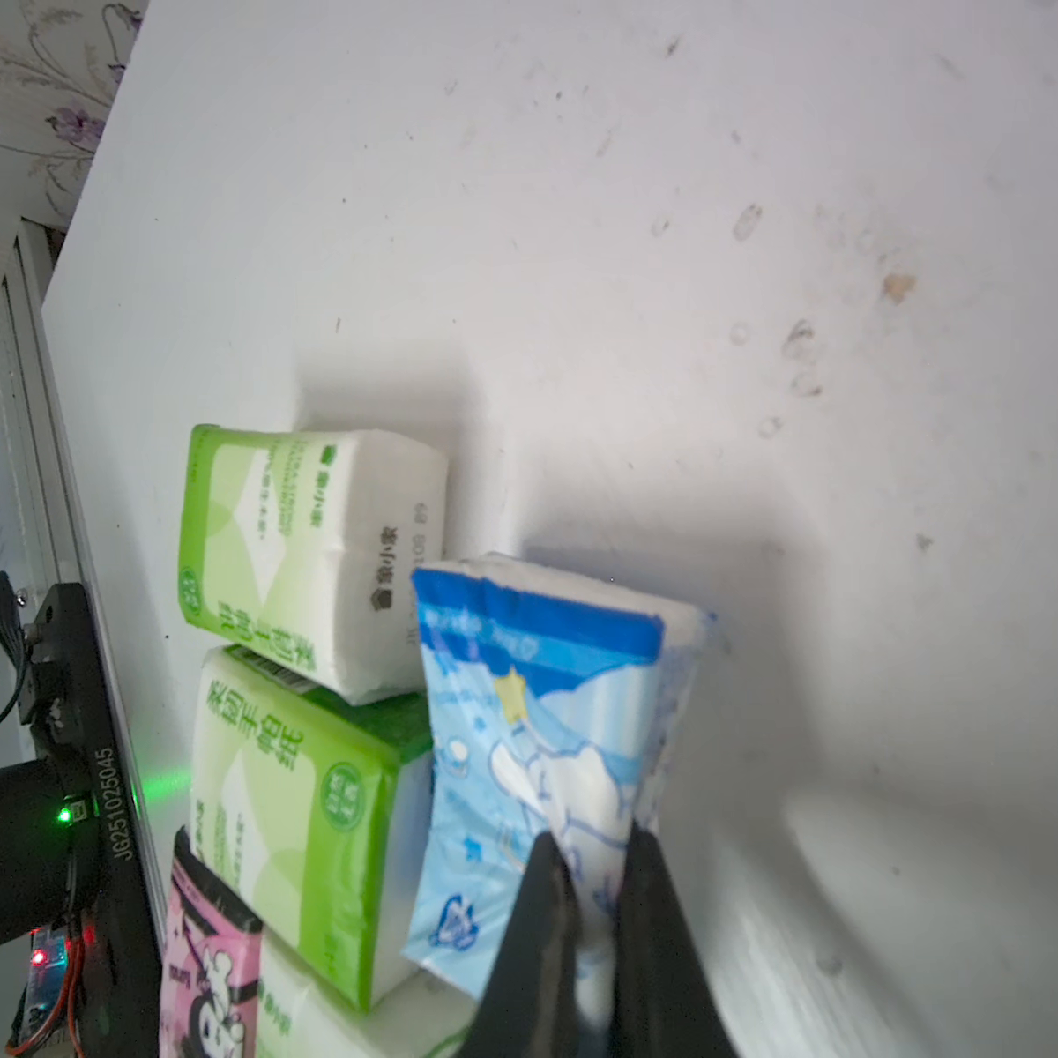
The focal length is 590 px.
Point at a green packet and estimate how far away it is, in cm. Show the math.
Pixel: (309, 531)
Edge pixels: (295, 670), (323, 433)
Size in the image = sqrt((323 - 295)^2 + (670 - 433)^2) = 239 px
True size: about 4.8 cm
Distance = focal length * true size / size in the image = 590 * 4.8 / 239 = 11.8 cm
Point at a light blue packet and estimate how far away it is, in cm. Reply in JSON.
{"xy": [556, 655], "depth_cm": 8.3}
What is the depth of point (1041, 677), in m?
0.077
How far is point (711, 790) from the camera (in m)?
0.102
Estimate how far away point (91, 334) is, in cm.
27.0
